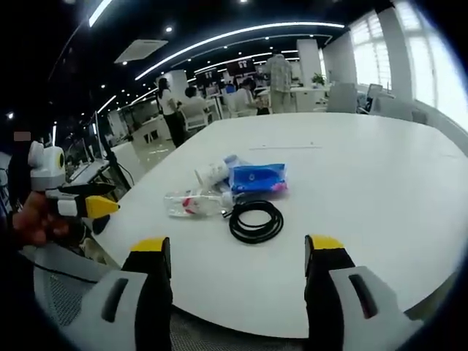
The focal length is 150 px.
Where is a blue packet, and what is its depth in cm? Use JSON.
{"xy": [265, 178], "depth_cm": 37.5}
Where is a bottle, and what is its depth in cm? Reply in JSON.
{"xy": [199, 201], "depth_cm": 33.4}
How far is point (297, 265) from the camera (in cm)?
20.6
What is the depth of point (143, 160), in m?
3.335
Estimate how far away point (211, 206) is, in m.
0.348
